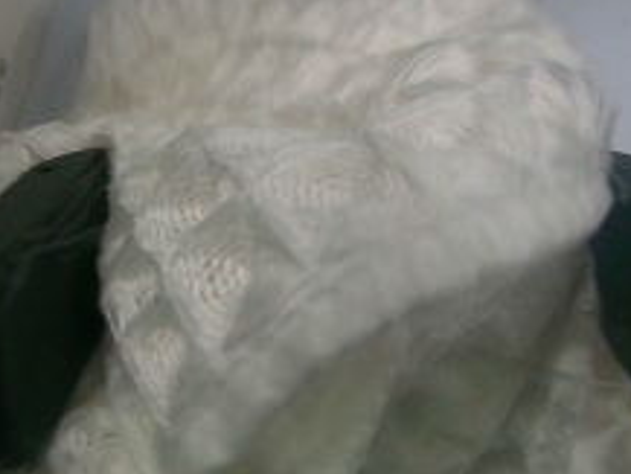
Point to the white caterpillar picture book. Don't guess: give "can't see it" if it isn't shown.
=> can't see it
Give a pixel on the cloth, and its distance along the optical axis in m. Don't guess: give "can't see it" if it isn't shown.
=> [332, 141], 0.082 metres
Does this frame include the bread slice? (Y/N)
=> N
